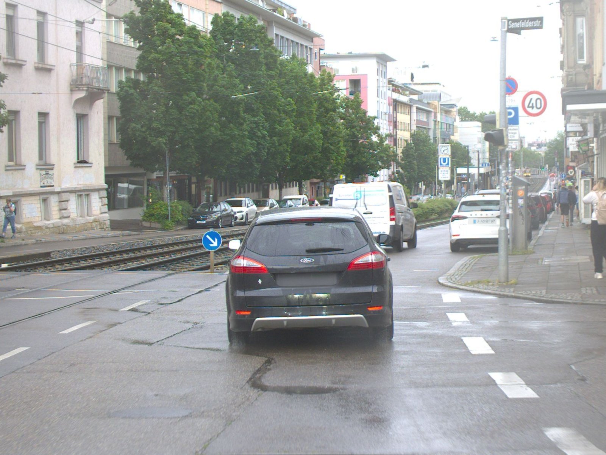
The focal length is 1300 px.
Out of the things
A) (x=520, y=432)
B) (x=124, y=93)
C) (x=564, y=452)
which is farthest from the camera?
(x=124, y=93)

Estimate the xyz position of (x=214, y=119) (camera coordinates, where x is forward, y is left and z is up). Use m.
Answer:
(71.34, 4.83, 5.89)

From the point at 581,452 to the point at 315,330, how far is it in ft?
16.6

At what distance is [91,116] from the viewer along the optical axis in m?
60.9

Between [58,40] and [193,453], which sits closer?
[193,453]

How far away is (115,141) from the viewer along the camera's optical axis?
206 ft

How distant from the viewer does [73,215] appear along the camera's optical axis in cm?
5765

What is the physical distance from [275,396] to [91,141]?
169 feet

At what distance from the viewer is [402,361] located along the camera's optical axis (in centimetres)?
1297

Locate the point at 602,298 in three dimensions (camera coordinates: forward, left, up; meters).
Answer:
(18.77, -4.33, -1.02)

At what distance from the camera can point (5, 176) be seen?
51.4 m

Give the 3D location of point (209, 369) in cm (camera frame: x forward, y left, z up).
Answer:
(1229, 88, -134)

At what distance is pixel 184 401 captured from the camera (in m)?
10.5

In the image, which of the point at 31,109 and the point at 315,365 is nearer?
the point at 315,365

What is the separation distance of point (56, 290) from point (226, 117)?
1989 inches

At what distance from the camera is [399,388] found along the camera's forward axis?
11.2 metres

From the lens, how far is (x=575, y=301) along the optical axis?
18.6 metres

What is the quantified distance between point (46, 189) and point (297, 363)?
4348 centimetres

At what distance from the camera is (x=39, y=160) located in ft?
178

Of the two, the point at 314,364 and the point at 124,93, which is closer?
the point at 314,364

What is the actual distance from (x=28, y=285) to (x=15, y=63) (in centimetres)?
3047

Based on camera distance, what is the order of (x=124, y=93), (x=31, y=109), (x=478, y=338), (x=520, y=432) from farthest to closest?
(x=124, y=93)
(x=31, y=109)
(x=478, y=338)
(x=520, y=432)

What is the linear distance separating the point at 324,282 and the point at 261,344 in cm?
113
